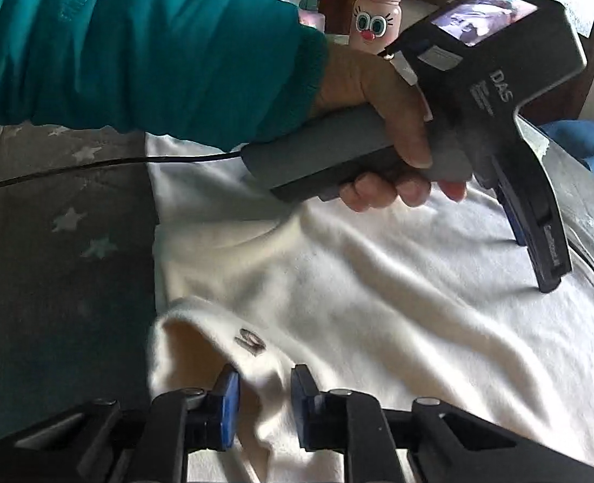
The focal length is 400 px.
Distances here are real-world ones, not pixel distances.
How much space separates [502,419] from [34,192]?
0.346 metres

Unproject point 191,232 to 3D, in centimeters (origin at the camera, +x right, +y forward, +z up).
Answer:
(-6.4, 24.0, 0.6)

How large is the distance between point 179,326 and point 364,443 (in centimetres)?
10.9

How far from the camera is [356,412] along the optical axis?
8.3cm

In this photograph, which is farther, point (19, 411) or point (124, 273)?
point (124, 273)

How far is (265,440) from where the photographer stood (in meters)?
0.134

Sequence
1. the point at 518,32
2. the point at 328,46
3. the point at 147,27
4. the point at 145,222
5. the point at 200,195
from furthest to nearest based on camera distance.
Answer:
the point at 200,195 → the point at 145,222 → the point at 328,46 → the point at 147,27 → the point at 518,32

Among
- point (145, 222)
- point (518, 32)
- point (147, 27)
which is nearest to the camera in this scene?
point (518, 32)

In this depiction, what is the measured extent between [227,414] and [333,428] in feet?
0.091

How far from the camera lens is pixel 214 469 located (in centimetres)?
12.5

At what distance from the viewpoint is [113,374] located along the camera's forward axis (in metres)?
0.168

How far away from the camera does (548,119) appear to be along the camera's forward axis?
172.9 cm

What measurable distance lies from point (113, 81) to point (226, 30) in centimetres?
5.7

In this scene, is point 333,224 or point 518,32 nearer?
point 518,32

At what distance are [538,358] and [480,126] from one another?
14.7 centimetres

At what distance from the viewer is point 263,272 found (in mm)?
225

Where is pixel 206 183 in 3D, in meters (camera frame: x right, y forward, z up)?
(-0.066, 0.289, 0.043)

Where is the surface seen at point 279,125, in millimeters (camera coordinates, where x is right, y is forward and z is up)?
(-8, 197, 58)

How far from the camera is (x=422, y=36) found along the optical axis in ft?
0.581

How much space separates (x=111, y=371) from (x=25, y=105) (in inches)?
5.58

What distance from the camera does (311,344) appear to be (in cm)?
19.4

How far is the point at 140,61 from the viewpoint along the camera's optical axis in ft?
0.531

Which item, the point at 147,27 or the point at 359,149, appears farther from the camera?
the point at 359,149
